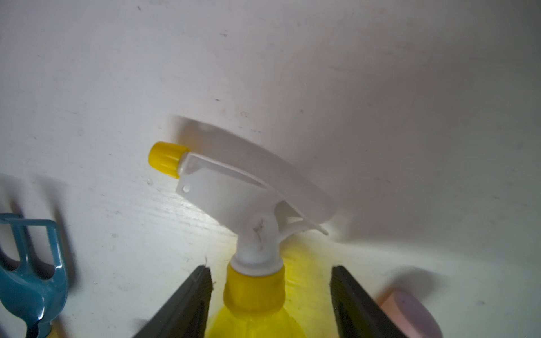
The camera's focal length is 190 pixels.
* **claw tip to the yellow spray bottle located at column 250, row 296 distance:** 15 millimetres.
